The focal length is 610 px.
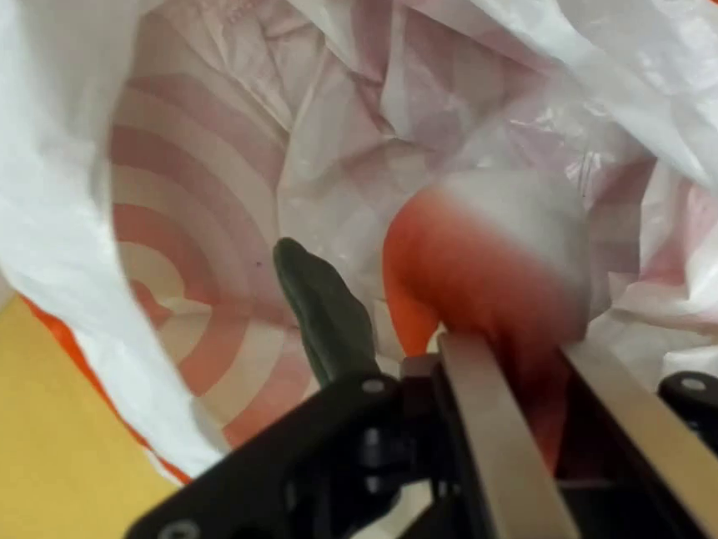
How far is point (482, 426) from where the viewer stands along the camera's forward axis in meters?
0.098

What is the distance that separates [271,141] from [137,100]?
0.078 meters

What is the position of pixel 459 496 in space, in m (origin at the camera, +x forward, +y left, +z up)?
(0.093, -0.015, -0.034)

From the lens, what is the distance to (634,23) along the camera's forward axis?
20.7 cm

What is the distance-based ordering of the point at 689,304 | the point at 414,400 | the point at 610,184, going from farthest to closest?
1. the point at 610,184
2. the point at 689,304
3. the point at 414,400

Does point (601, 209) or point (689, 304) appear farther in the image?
point (601, 209)

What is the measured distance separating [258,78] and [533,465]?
28.5cm

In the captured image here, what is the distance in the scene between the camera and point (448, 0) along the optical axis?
0.266 m

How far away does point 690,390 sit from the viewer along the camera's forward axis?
119 millimetres

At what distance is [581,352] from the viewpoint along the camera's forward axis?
0.136 metres

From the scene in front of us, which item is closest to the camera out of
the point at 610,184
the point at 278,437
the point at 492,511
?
the point at 492,511

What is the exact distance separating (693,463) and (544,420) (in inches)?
2.04

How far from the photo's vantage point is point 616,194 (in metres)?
0.286

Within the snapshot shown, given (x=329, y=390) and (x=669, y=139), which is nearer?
(x=329, y=390)

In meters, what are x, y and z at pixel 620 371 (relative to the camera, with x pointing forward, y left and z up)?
(0.125, -0.054, -0.021)

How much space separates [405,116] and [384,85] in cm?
1.9

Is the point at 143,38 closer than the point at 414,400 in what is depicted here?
No

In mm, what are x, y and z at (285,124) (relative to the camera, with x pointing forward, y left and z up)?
(336, 40, 79)

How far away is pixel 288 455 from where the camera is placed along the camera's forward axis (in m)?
0.096

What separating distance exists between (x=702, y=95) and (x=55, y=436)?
548mm

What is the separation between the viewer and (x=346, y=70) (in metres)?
0.312

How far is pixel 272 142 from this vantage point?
34.3cm

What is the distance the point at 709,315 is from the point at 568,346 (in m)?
0.148
